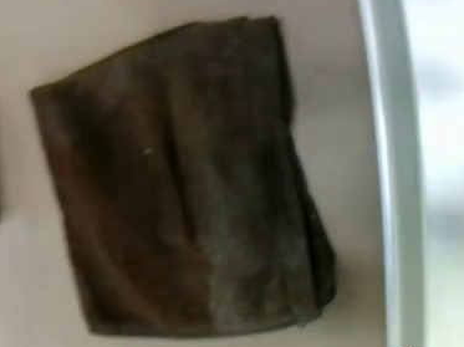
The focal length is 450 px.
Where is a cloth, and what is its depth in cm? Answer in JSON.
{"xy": [183, 174], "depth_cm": 23.4}
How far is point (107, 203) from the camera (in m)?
0.26
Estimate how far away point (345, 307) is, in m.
0.23
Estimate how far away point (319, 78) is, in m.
0.21
